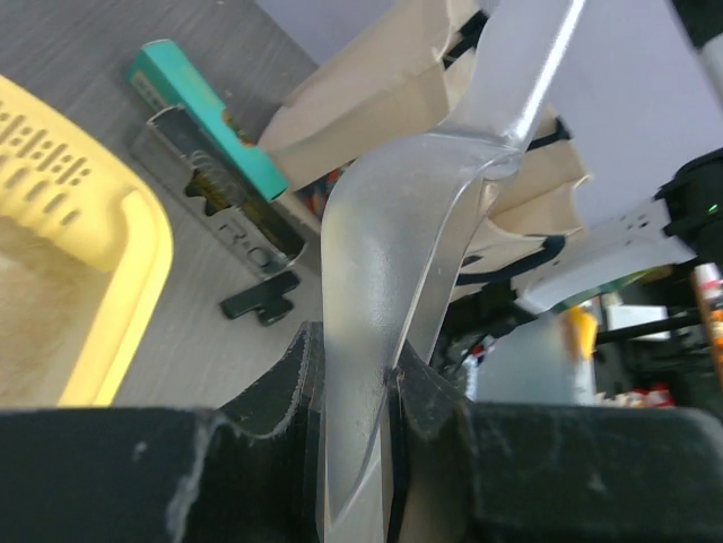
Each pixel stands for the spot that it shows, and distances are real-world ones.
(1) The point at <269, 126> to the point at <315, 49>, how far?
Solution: It's about 20.7 cm.
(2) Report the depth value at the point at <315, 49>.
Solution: The camera is 66.7 cm from the point at <315, 49>.
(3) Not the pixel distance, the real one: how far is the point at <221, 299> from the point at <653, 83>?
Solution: 61.9 cm
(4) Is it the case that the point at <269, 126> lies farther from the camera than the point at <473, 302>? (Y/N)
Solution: N
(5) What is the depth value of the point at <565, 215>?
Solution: Estimated at 50.6 cm.
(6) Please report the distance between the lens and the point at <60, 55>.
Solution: It's roughly 40.5 cm from the lens.
